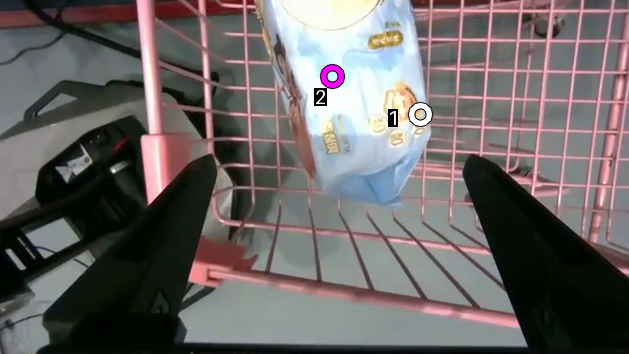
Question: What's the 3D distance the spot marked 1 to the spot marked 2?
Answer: 5.2cm

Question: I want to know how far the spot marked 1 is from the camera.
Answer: 17.3cm

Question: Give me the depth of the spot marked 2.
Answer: 16.9cm

